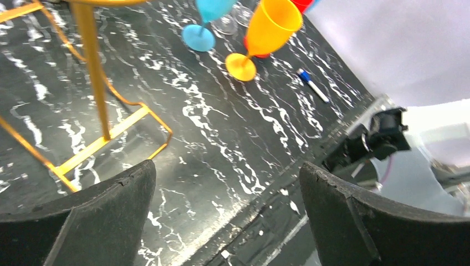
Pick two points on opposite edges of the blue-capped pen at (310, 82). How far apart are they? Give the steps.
Actual size: about 11.3 cm
Opposite edges: (298, 70), (328, 100)
Size in pixels = sqrt((328 - 298)^2 + (100 - 70)^2) = 42 px
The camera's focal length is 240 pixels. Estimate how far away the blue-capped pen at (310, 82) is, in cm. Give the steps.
Distance = focal length * actual size / size in pixels = 240 * 11.3 / 42 = 64.6 cm
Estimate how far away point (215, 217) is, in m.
0.40
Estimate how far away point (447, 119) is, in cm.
40.0
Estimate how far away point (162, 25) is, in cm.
51.0
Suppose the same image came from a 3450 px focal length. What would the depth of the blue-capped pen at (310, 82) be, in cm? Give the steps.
Distance = focal length * actual size / size in pixels = 3450 * 11.3 / 42 = 928.2 cm
